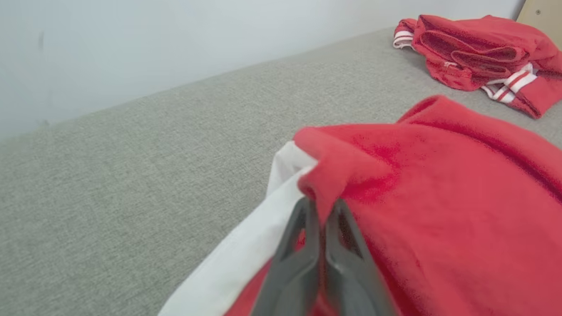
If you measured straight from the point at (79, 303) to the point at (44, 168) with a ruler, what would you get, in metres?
My estimate is 0.108 metres.

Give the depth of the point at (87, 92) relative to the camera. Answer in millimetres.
It's about 434 millimetres away.

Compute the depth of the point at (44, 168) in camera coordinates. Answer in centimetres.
Approximately 22.0 centimetres.

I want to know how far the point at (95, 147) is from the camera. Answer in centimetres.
The point at (95, 147) sits about 24.2 centimetres away.

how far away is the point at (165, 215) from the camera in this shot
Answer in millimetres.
It's about 193 millimetres away.

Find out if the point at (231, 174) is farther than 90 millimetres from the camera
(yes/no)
Yes

